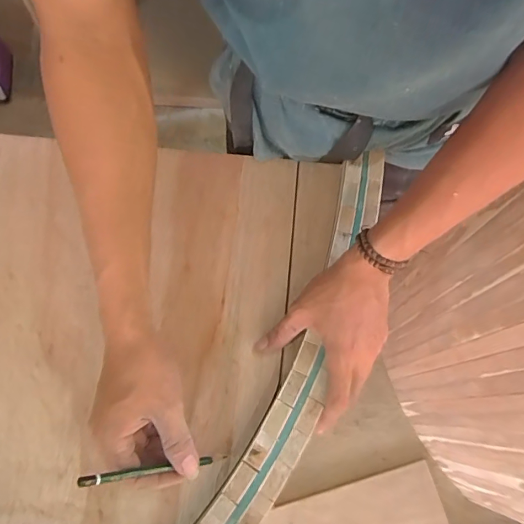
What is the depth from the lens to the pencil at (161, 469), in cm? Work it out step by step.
Edge pixels: (76, 483), (227, 456)
True size across the line of sight ≈ 12.7 cm
Apparent size = √((227 - 76)² + (483 - 456)²) = 153 px
Focal length ≈ 430 px
Distance from the camera = focal length × true size / apparent size = 430 × 12.7 / 153 = 35.7 cm
